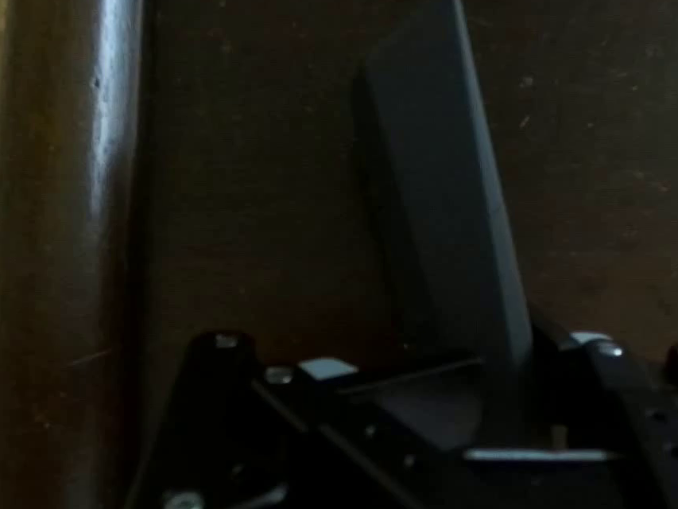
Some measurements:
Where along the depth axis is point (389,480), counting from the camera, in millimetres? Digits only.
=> 91
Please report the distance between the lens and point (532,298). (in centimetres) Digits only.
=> 19
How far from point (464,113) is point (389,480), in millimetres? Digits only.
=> 96
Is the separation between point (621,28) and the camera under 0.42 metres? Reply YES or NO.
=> YES
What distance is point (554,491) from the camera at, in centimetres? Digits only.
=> 9
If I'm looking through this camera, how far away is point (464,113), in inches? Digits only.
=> 6
